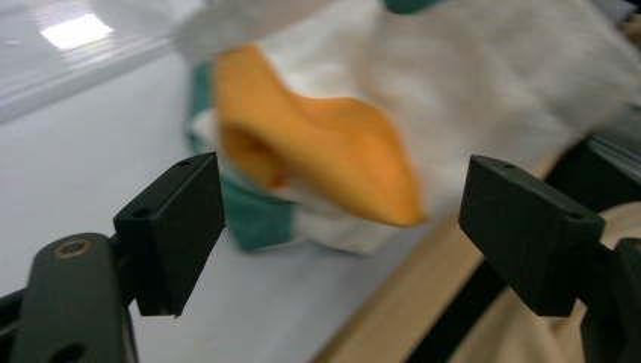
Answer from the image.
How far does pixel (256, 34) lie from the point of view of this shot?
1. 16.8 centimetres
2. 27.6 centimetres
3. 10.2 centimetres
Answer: 1.
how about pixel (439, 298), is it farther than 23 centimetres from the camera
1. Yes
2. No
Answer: 2.
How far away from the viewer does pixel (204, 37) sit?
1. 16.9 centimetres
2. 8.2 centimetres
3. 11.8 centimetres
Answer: 1.
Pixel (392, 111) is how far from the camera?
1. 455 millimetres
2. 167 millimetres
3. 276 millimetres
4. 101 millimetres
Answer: 2.
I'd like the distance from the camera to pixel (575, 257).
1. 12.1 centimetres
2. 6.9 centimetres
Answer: 2.
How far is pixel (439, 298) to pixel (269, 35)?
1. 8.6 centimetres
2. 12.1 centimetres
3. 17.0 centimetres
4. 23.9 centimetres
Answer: 3.
